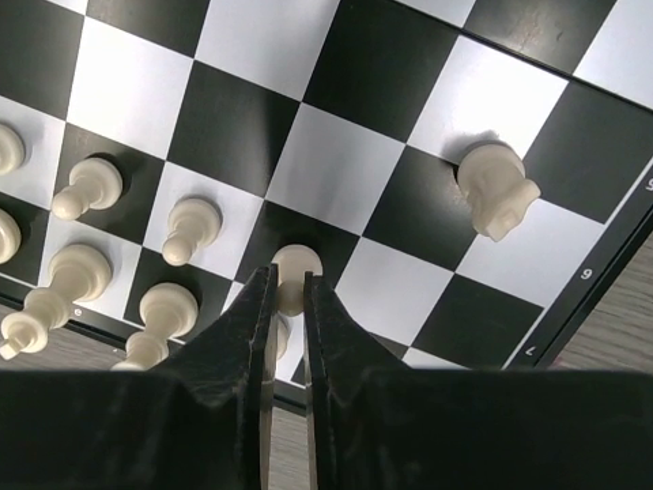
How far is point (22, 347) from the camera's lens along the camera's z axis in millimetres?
135

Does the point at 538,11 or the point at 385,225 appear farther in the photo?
the point at 385,225

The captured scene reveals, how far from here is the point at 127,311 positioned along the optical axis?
0.182 metres

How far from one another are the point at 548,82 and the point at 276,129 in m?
0.073

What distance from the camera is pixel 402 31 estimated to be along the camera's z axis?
0.135m

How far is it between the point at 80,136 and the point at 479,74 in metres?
0.115

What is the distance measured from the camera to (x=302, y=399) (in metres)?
0.196

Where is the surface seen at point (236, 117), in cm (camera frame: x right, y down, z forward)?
(-2.6, -3.6, 14.8)

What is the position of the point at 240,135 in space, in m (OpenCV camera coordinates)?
(-0.025, -0.031, 0.150)

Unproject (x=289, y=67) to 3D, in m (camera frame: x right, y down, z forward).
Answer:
(-0.010, -0.048, 0.141)

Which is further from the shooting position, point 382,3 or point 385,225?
point 385,225

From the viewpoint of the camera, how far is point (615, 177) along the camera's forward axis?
0.150m

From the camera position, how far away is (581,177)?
0.151 meters

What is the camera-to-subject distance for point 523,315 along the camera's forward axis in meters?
0.173

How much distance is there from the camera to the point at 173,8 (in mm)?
135

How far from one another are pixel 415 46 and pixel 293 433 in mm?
163

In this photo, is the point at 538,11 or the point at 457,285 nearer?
the point at 538,11

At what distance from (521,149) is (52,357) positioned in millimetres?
195

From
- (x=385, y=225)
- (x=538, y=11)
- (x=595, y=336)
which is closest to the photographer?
(x=538, y=11)

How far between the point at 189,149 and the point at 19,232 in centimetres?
6.7

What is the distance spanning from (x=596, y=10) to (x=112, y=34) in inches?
4.92

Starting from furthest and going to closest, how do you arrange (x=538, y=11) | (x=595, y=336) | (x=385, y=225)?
(x=595, y=336), (x=385, y=225), (x=538, y=11)

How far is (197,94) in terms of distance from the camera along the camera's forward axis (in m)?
0.146
